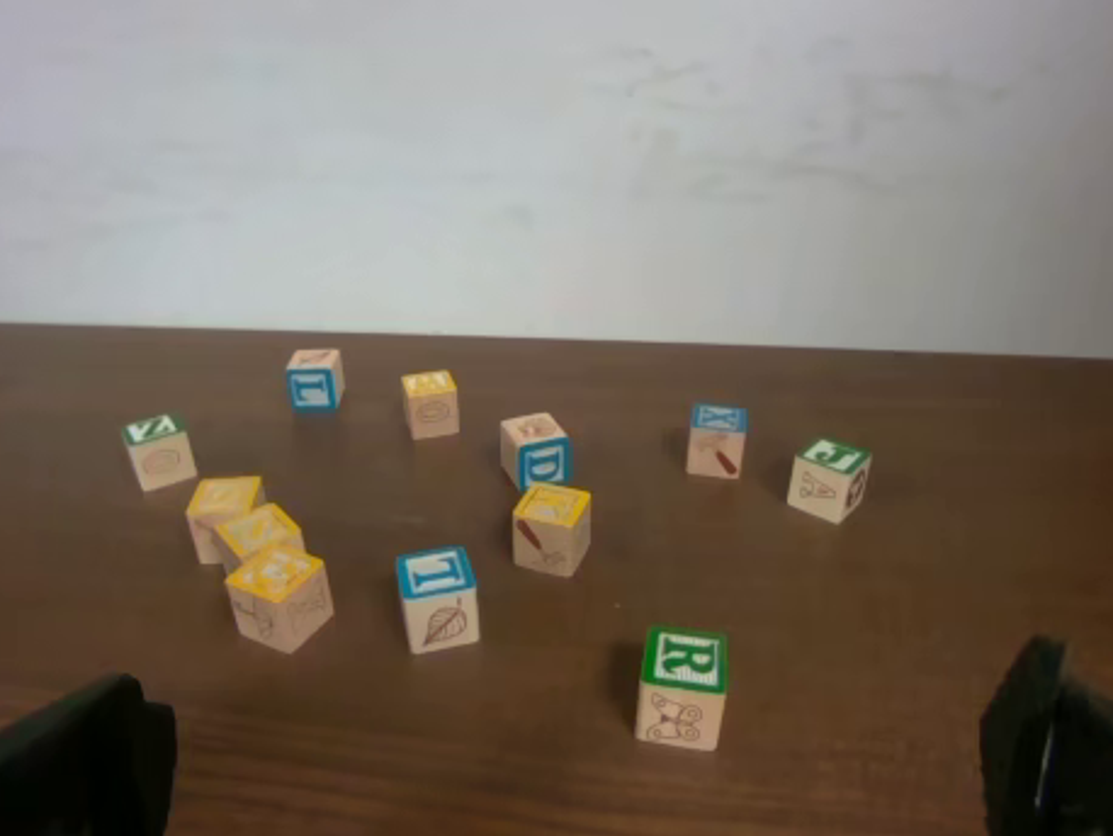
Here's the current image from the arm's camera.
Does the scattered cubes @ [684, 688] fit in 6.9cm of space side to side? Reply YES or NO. YES
